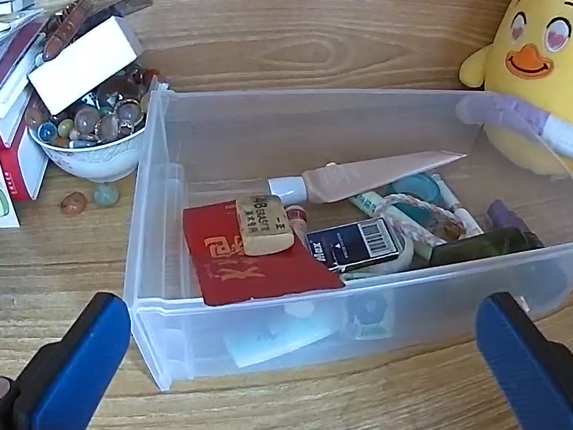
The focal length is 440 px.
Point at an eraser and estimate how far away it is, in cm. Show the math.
Position in the image: (265, 224)
Edge pixels: (239, 227), (287, 219)
Size in the image = √((287 − 239)² + (227 − 219)²) = 49 px
Actual size ≈ 2.4 cm
Depth = focal length × actual size / size in the image = 440 × 2.4 / 49 = 21.6 cm
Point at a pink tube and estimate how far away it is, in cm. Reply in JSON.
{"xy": [361, 175], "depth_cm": 30.1}
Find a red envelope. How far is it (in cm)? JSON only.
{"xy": [262, 267], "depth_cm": 18.3}
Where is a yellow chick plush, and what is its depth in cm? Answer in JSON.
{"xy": [566, 72], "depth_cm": 28.4}
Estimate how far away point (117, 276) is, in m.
0.243
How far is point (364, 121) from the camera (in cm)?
30.6
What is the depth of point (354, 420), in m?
0.189
